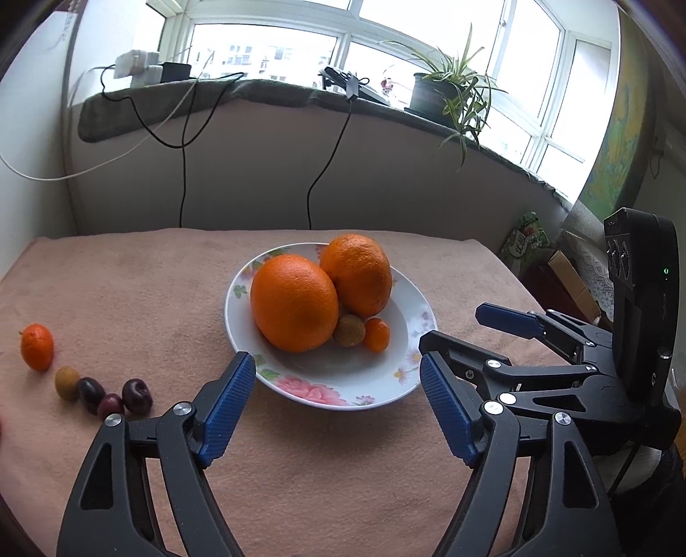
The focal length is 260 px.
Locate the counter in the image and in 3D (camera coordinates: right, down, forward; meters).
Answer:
[129,283], at (-0.215, -0.002, 0.209)

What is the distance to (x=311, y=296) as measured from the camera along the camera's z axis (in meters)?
0.173

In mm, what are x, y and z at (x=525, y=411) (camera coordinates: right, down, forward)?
(69, 46, 71)

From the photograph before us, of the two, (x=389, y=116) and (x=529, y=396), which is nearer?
(x=529, y=396)

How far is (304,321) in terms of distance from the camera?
171 mm

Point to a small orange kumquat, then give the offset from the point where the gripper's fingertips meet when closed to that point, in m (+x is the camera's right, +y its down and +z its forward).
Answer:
(377, 334), offset (0.033, 0.006, 0.084)

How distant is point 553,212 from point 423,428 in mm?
1046

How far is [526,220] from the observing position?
2.272ft

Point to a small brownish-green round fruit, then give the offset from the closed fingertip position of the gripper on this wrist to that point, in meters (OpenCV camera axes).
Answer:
(350, 330), offset (0.010, 0.001, 0.074)

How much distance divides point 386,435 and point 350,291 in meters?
0.113

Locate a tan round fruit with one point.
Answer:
(67,382)

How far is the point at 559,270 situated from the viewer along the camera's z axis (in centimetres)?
60.9

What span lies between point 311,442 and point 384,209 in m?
0.480

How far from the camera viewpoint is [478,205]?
0.619 meters

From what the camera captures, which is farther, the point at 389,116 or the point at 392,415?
the point at 389,116

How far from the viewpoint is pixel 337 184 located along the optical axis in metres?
0.463

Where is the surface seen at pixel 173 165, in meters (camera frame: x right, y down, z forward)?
(-0.270, -0.197, 0.339)

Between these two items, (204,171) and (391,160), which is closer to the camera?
(204,171)

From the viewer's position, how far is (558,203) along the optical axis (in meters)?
0.723

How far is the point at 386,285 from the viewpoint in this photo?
0.212m

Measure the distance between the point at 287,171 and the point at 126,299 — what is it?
0.327 m
